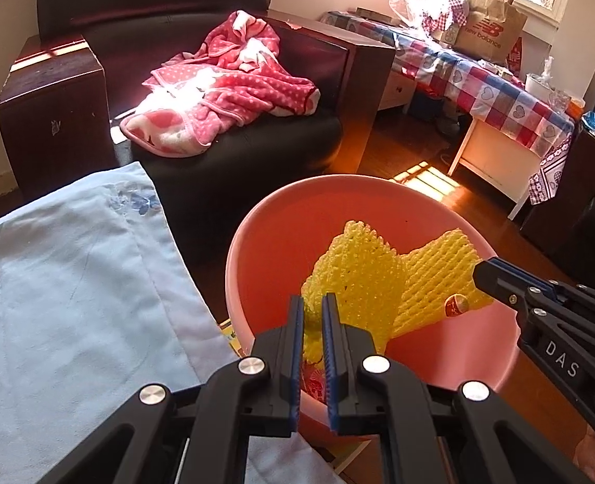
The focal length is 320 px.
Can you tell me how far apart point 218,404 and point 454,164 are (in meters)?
1.501

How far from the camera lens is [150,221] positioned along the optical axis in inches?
10.56

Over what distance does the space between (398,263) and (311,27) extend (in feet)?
2.692

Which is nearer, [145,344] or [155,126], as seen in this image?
[145,344]

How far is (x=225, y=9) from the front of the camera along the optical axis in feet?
2.773

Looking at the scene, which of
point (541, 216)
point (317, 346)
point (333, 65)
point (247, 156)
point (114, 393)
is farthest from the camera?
point (541, 216)

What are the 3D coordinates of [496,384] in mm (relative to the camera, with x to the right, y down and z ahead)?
(124, 93, 160)

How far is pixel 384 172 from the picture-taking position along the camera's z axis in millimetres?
1273

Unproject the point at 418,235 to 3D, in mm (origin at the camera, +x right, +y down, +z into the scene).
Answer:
(120, -6, 302)

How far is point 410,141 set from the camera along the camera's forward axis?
154.2 cm

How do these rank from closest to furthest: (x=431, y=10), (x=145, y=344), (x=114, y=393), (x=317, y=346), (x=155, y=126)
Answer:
(x=317, y=346)
(x=114, y=393)
(x=145, y=344)
(x=155, y=126)
(x=431, y=10)

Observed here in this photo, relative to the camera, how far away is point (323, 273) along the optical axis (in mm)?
146

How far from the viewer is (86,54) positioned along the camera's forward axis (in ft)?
1.339

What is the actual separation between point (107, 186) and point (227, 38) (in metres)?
0.754

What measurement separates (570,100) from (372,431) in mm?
1509

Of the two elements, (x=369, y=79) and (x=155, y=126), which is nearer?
(x=155, y=126)

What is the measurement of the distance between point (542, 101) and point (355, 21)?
960 mm

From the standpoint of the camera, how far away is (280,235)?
0.260 metres

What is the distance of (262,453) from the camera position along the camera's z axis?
15.1cm

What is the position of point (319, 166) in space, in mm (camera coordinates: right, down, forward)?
(55, -189, 791)

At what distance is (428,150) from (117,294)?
1625mm

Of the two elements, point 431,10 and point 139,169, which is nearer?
point 139,169

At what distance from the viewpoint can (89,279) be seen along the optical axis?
0.211m
